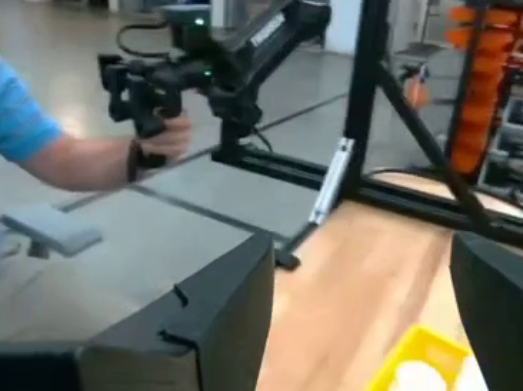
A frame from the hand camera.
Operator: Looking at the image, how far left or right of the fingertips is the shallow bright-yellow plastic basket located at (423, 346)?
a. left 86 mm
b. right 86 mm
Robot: b. right 86 mm
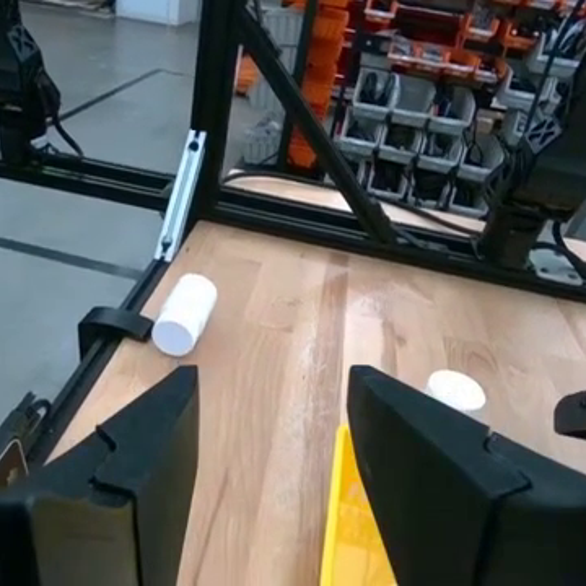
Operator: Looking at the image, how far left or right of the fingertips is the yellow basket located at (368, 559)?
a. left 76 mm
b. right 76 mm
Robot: b. right 76 mm
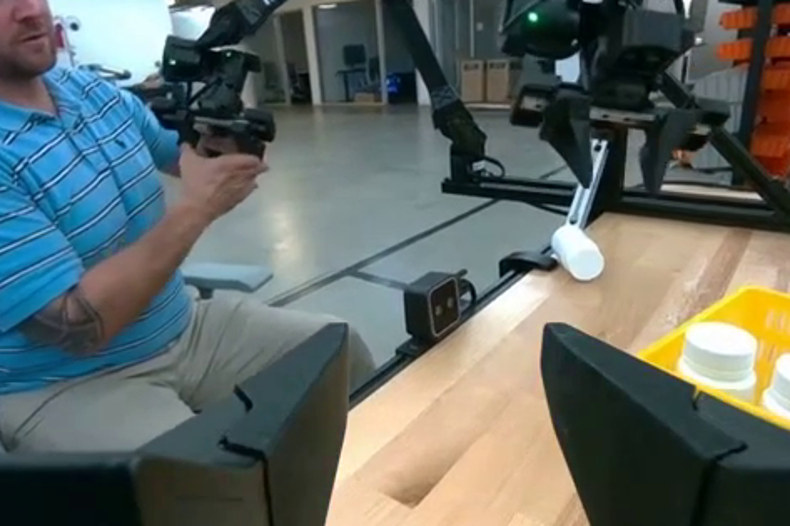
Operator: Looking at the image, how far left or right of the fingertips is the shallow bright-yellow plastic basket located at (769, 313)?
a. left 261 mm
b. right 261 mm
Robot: b. right 261 mm
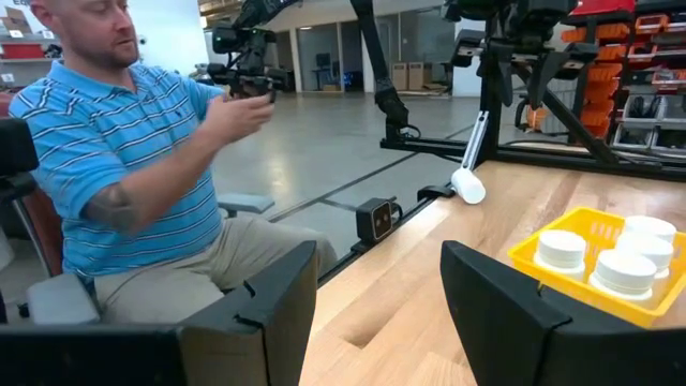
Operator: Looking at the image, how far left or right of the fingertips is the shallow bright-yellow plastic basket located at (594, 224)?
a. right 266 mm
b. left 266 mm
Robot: a. right 266 mm
